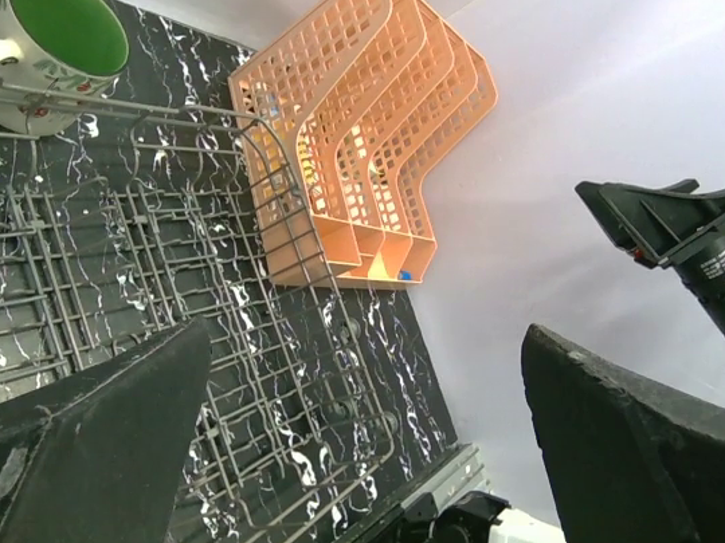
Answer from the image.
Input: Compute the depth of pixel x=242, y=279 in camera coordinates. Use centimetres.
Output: Looks like 64.5 centimetres.
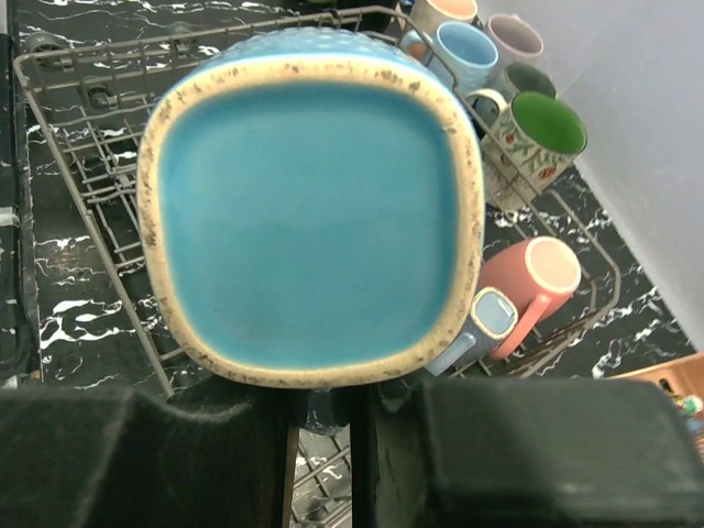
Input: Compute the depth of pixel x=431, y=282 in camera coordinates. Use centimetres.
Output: Looks like 6.9 centimetres.
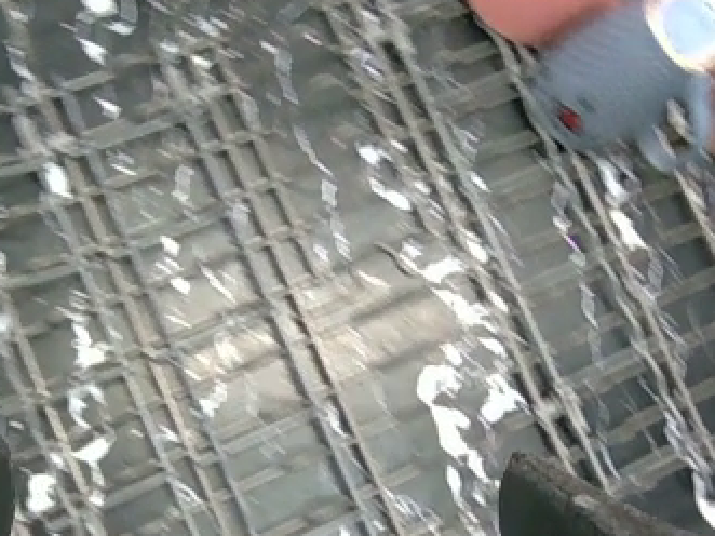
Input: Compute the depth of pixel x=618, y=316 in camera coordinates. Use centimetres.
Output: Looks like 50.3 centimetres.
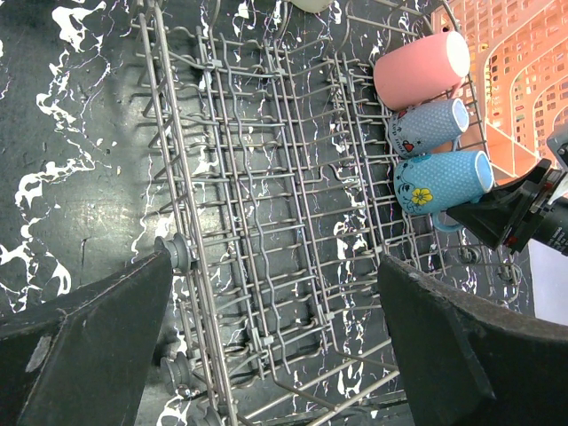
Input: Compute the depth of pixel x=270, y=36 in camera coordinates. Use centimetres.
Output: Looks like 41.6 centimetres.
